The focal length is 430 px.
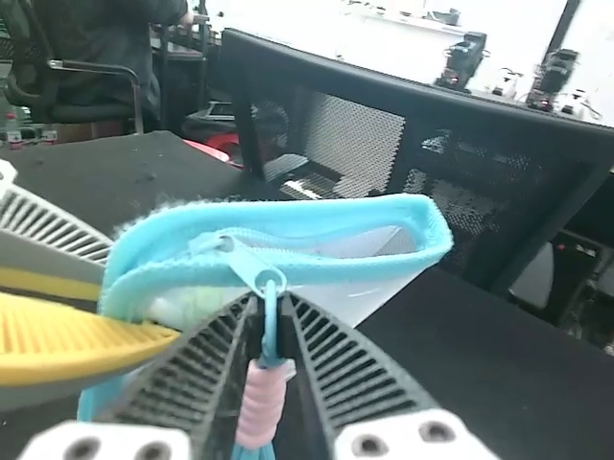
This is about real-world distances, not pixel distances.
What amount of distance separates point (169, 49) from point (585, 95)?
150.6 cm

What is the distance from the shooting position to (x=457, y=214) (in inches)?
20.23

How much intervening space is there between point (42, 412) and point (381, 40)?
197.2cm

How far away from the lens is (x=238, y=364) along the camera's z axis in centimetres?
10.3

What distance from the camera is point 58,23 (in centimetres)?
142.9

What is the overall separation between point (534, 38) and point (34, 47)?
5.713ft

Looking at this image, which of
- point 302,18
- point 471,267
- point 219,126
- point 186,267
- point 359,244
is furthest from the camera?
point 302,18

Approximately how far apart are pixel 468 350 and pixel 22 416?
1.117 feet

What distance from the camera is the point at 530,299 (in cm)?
65.5

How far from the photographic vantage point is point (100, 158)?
1.921ft

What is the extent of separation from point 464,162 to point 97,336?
430 millimetres

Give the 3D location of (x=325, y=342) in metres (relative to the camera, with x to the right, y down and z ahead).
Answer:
(0.006, 0.029, 0.108)

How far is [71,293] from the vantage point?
0.162 metres

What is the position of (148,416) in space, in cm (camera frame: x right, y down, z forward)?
(-2.8, 3.6, 8.1)

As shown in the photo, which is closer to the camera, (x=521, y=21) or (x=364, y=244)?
(x=364, y=244)

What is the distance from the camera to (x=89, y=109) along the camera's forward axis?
1.636m

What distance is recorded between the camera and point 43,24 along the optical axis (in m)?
1.442

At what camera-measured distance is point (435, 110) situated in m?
0.449

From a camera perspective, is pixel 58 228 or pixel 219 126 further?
pixel 219 126

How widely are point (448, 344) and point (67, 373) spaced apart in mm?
337

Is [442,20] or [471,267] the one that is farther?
[442,20]

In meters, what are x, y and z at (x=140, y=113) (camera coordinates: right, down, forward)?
(-0.628, -0.435, 1.704)

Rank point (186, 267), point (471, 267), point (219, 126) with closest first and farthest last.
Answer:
point (186, 267), point (471, 267), point (219, 126)
